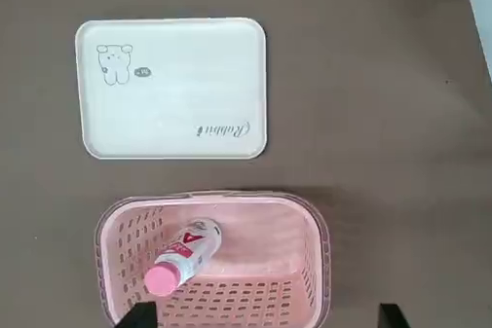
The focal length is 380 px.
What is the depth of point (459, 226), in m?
0.635
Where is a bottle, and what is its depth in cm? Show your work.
Position in the image: (196, 241)
Edges: (169, 245), (198, 271)
Size in the image = √((198 − 169)² + (271 − 245)²) = 39 px
Actual size ≈ 5.2 cm
Depth = focal length × actual size ÷ size in the image = 380 × 5.2 ÷ 39 = 50.7 cm
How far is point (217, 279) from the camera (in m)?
0.648
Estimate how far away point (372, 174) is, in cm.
62.8
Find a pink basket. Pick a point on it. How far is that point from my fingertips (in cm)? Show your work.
Where the fingertips would meet: pixel (270, 308), depth ≈ 15.6 cm
Pink basket: pixel (261, 290), depth ≈ 61.6 cm
Forward = object depth − fingertip depth = 61.6 − 15.6 = 46.0 cm
Right of the fingertips ≈ -3.8 cm
Down from the fingertips ≈ 11.9 cm
Total distance = √(forward² + right² + down²) = √(46.0² + (-3.8)² + 11.9²) = 47.7 cm
